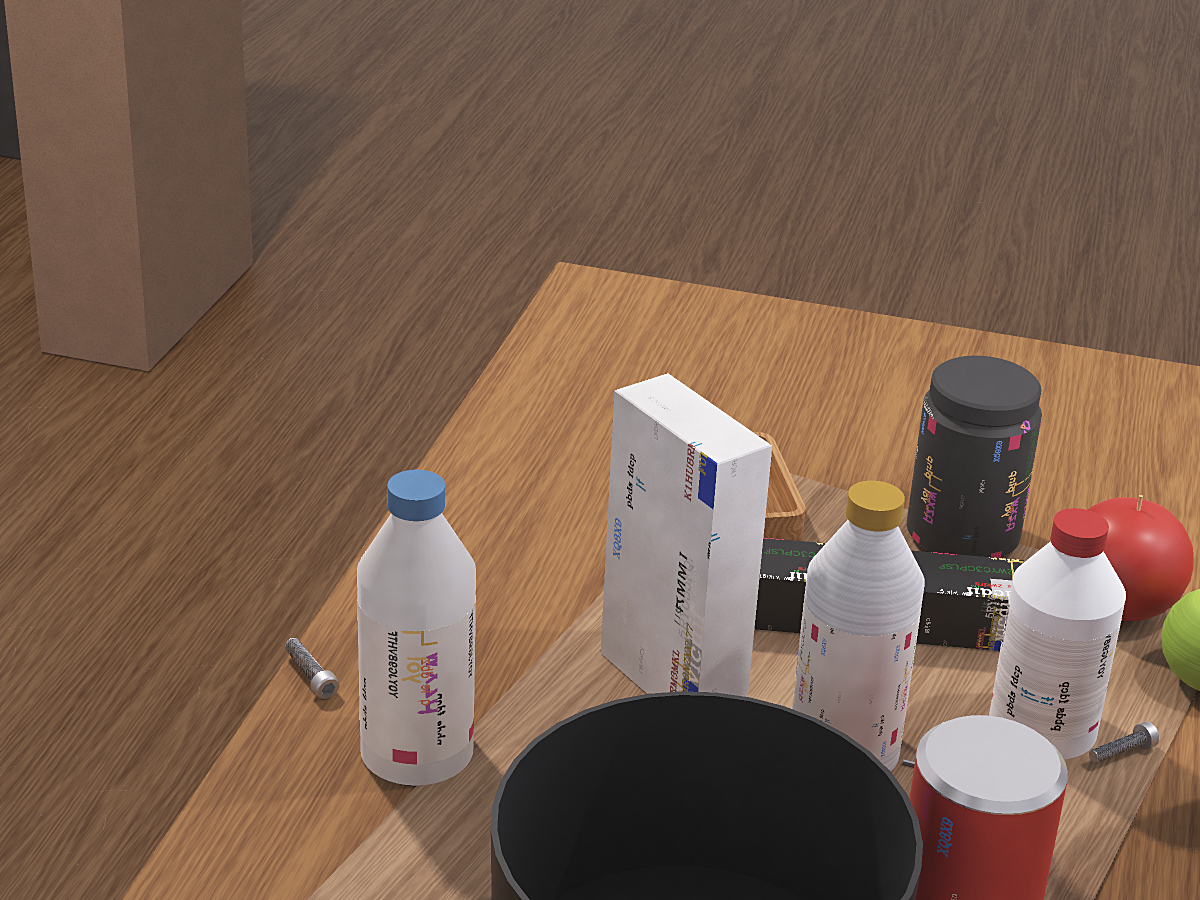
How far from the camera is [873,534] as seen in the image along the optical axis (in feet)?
3.735

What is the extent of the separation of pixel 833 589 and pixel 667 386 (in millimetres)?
152

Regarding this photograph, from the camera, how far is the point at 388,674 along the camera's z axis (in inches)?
45.24

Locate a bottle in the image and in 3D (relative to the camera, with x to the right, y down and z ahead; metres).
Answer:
(416, 639), at (-0.097, 0.100, 1.134)

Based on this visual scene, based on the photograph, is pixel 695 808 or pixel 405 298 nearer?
pixel 695 808

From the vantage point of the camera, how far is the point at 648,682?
1259mm

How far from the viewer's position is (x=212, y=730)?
2449 millimetres

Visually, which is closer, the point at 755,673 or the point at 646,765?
the point at 646,765

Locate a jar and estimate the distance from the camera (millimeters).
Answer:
(974,457), 1349 millimeters

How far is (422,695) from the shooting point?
3.785 ft

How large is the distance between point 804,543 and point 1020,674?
0.592ft

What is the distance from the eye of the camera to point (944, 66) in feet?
14.267

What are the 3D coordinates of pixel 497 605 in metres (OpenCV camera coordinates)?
(-0.064, 0.097, 1.337)

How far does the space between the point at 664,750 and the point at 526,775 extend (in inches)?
3.43

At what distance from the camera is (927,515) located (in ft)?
4.554

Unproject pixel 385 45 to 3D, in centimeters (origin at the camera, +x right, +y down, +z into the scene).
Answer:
(-43.1, -81.3, 431.7)

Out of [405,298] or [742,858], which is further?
[405,298]

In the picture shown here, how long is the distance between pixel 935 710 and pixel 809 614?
141mm

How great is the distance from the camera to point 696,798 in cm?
111.0
